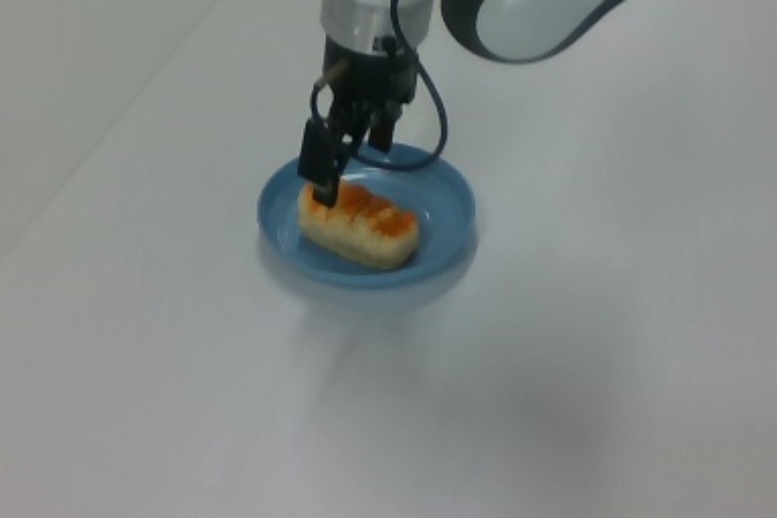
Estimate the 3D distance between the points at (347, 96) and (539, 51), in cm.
20.0
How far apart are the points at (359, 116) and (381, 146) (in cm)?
11.1
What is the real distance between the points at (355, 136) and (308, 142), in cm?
4.5
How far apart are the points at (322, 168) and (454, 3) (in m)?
0.22
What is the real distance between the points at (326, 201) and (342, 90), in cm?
11.3
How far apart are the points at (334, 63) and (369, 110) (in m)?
0.06
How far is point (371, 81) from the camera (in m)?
0.97
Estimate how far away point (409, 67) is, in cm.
97.9
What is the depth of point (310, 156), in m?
1.00
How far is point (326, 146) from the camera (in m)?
0.98
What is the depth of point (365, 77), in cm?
96.7
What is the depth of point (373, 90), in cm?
97.5
